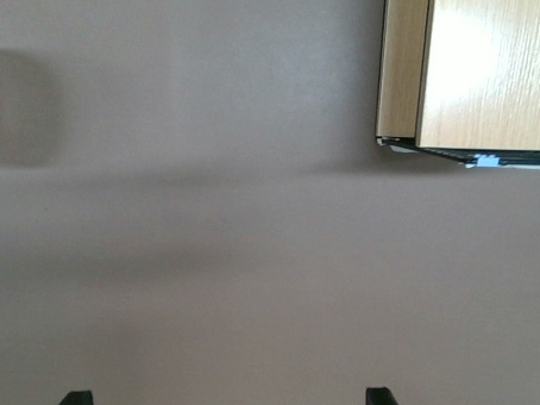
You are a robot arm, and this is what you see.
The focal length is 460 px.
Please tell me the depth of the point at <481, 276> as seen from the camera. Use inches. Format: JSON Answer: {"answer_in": 24.6}
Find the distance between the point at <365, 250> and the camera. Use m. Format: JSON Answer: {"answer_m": 0.612}
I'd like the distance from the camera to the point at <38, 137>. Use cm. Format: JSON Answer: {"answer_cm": 56.9}
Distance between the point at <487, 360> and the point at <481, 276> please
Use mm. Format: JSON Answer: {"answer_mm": 129}
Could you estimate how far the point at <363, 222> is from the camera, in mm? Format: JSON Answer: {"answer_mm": 605}
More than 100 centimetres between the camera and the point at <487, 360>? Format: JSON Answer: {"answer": false}
